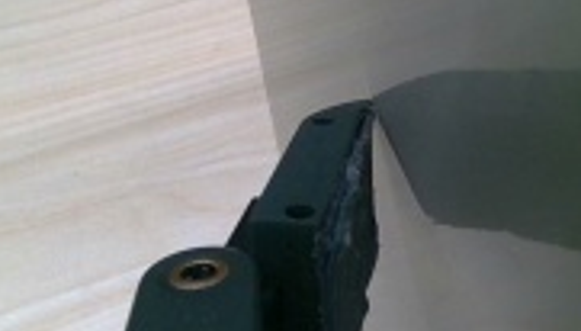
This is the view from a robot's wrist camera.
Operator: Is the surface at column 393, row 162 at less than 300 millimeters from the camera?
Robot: Yes.
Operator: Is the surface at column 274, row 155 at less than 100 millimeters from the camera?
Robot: No.
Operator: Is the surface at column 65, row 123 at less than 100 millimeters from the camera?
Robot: No.
